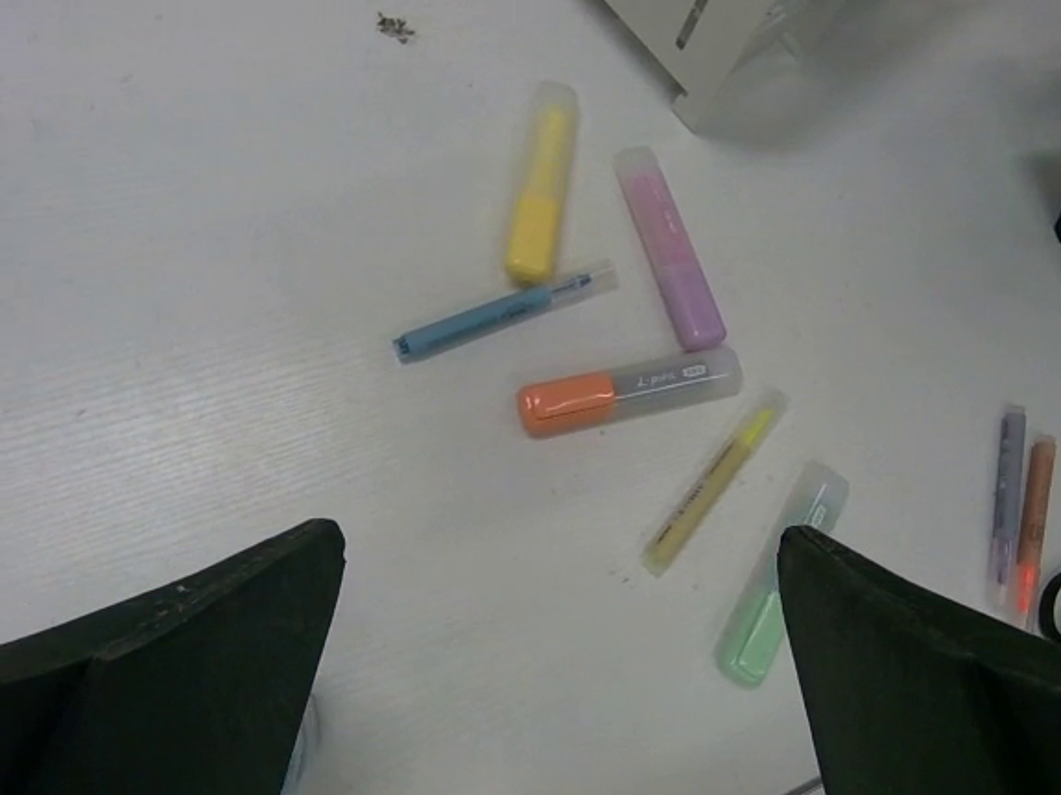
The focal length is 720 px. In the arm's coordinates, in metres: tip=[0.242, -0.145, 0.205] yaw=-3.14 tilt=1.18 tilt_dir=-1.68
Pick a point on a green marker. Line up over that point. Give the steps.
Green marker: pixel (757, 631)
Going straight down, the gripper lands at: (462, 603)
Gap right in the picture ≈ 0.137 m
Gap up in the picture ≈ -0.011 m
Picture right, in the arm's axes = (cos(yaw), sin(yaw)) = (cos(-3.14), sin(-3.14)) = (-1.000, -0.002)
Picture up, in the arm's axes = (-sin(yaw), cos(yaw)) = (0.002, -1.000)
Move = gap right × picture right + gap up × picture up = 0.137 × (-1.000, -0.002) + (-0.011) × (0.002, -1.000) = (-0.137, 0.011) m
New position = tip + move = (0.242, -0.145) + (-0.137, 0.011) = (0.105, -0.134) m
Length of the move = √((-0.137)² + 0.011²) = 0.137 m
Lined up already (within 0.02 m)? 0.137 ≥ 0.02, so no
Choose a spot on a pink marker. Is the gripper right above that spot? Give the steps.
Pink marker: pixel (691, 305)
Going straight down, the gripper lands at: (462, 603)
Gap right in the picture ≈ 0.105 m
Gap up in the picture ≈ 0.151 m
Picture right, in the arm's axes = (cos(yaw), sin(yaw)) = (cos(-3.14), sin(-3.14)) = (-1.000, -0.002)
Picture up, in the arm's axes = (-sin(yaw), cos(yaw)) = (0.002, -1.000)
Move = gap right × picture right + gap up × picture up = 0.105 × (-1.000, -0.002) + 0.151 × (0.002, -1.000) = (-0.105, -0.151) m
New position = tip + move = (0.242, -0.145) + (-0.105, -0.151) = (0.137, -0.296) m
Length of the move = √((-0.105)² + (-0.151)²) = 0.184 m
Lined up (within 0.02 m)? 0.184 ≥ 0.02, so no
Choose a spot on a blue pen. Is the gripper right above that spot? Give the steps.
Blue pen: pixel (462, 327)
Going straight down, the gripper lands at: (462, 603)
Gap right in the picture ≈ -0.009 m
Gap up in the picture ≈ 0.128 m
Picture right, in the arm's axes = (cos(yaw), sin(yaw)) = (cos(-3.14), sin(-3.14)) = (-1.000, -0.002)
Picture up, in the arm's axes = (-sin(yaw), cos(yaw)) = (0.002, -1.000)
Move = gap right × picture right + gap up × picture up = -0.009 × (-1.000, -0.002) + 0.128 × (0.002, -1.000) = (0.009, -0.128) m
New position = tip + move = (0.242, -0.145) + (0.009, -0.128) = (0.251, -0.273) m
Length of the move = √(0.009² + (-0.128)²) = 0.128 m
Lined up (within 0.02 m)? 0.128 ≥ 0.02, so no
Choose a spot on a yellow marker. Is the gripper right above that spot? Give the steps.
Yellow marker: pixel (757, 425)
Going straight down, the gripper lands at: (462, 603)
Gap right in the picture ≈ 0.145 m
Gap up in the picture ≈ 0.093 m
Picture right, in the arm's axes = (cos(yaw), sin(yaw)) = (cos(-3.14), sin(-3.14)) = (-1.000, -0.002)
Picture up, in the arm's axes = (-sin(yaw), cos(yaw)) = (0.002, -1.000)
Move = gap right × picture right + gap up × picture up = 0.145 × (-1.000, -0.002) + 0.093 × (0.002, -1.000) = (-0.145, -0.093) m
New position = tip + move = (0.242, -0.145) + (-0.145, -0.093) = (0.097, -0.238) m
Length of the move = √((-0.145)² + (-0.093)²) = 0.172 m
Lined up (within 0.02 m)? 0.172 ≥ 0.02, so no
